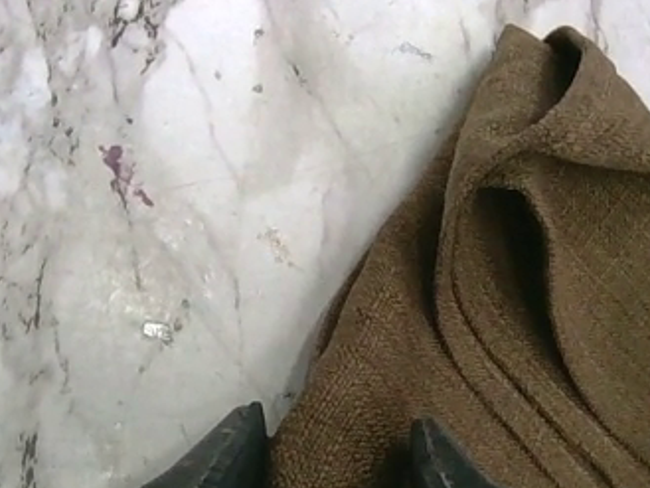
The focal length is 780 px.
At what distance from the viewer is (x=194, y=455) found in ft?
0.399

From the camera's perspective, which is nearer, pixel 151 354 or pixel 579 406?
pixel 151 354

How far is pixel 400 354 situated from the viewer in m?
0.162

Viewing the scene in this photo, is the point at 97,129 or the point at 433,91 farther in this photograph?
the point at 433,91

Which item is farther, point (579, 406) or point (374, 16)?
point (374, 16)

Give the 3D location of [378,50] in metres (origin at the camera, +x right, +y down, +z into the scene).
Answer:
(0.014, -0.048, 0.203)

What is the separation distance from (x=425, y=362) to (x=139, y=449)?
63mm

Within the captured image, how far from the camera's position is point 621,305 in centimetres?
18.8

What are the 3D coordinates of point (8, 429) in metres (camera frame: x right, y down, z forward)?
(-0.055, 0.033, 0.135)

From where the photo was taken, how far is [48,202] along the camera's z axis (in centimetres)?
15.3

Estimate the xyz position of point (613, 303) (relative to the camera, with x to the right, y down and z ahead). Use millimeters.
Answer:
(71, 15, 187)

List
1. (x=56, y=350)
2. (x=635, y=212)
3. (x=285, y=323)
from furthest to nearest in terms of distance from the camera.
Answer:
(x=635, y=212) > (x=285, y=323) > (x=56, y=350)

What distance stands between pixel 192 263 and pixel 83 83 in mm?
43

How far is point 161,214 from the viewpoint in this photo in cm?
16.2

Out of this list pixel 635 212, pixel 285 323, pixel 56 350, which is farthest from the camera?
pixel 635 212

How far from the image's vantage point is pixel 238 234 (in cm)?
16.8

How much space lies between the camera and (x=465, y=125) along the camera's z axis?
0.622 ft

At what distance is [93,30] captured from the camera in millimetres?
171

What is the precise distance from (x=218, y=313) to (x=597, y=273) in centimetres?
9.3

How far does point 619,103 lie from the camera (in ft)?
0.621

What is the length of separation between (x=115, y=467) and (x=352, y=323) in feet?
0.179

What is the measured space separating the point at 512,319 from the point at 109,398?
0.092 m
